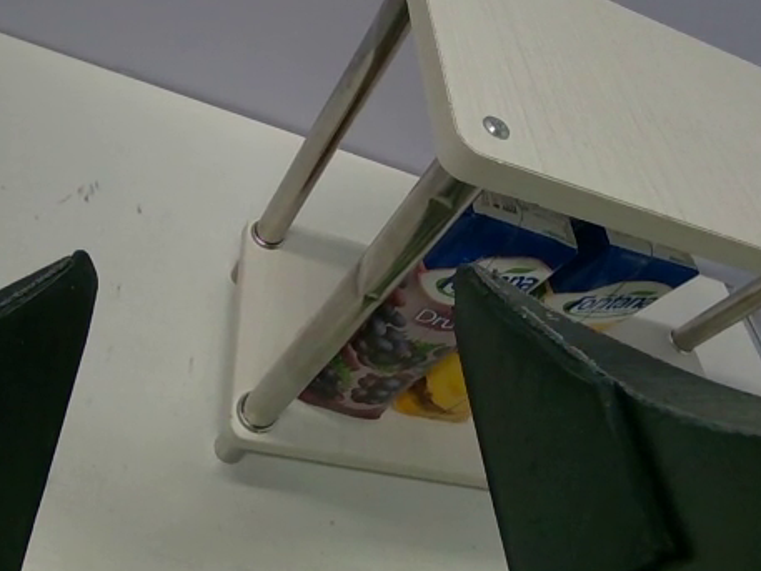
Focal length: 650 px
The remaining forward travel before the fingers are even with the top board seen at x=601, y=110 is 14.9 cm.
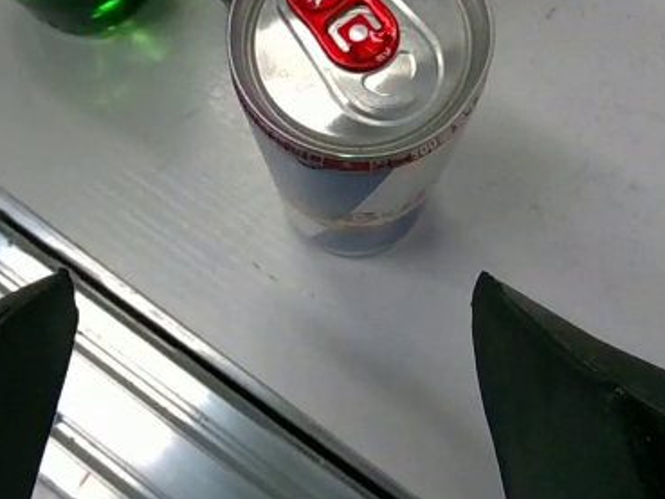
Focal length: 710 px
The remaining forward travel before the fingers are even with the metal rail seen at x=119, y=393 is 3.2 cm.
